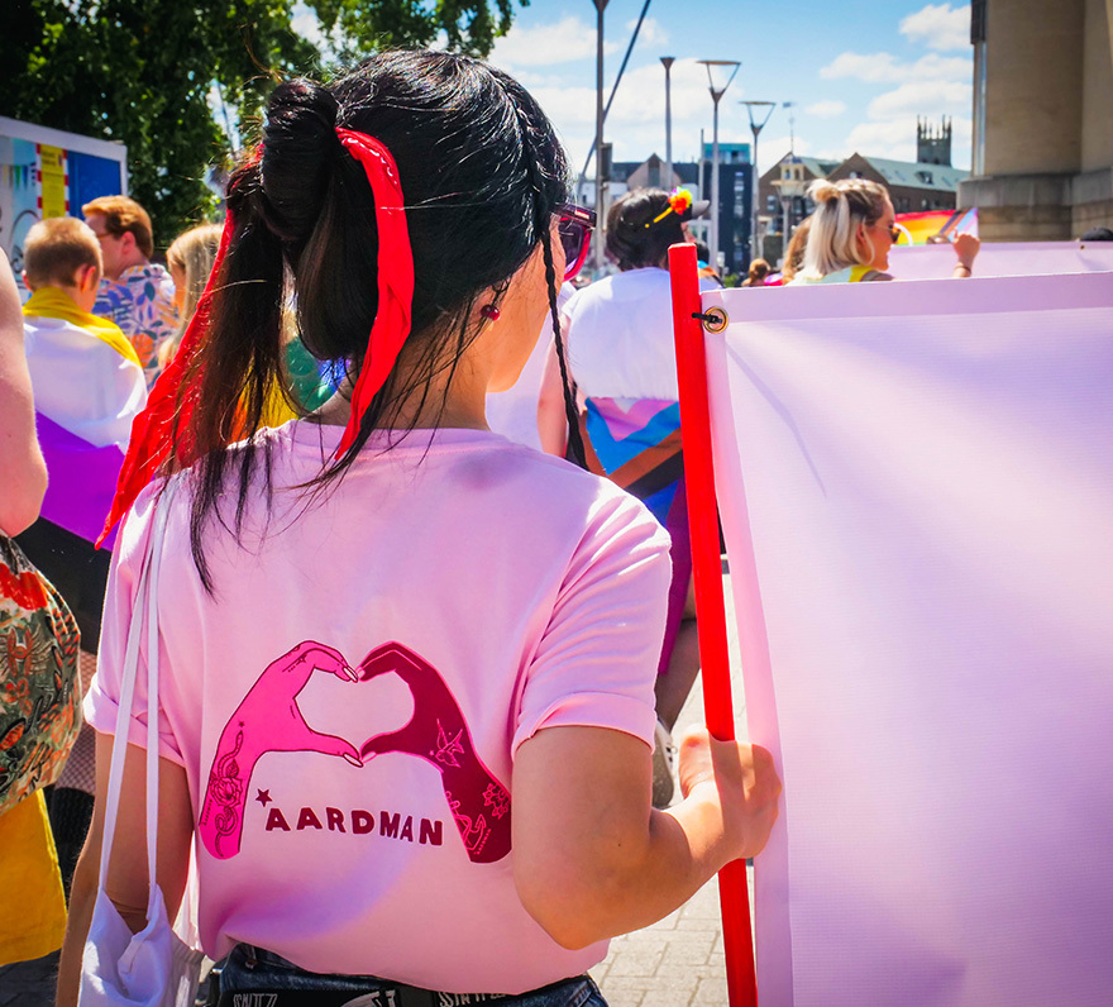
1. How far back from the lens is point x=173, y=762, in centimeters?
Approximately 195.9 cm
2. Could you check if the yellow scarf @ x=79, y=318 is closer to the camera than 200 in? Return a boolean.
True
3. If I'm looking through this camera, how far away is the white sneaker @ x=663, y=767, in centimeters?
Approximately 390.0 cm
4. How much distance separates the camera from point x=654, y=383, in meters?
Approximately 3.968 m
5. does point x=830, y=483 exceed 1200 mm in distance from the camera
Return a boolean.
True
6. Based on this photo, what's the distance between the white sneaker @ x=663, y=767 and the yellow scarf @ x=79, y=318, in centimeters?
Approximately 155.6 cm
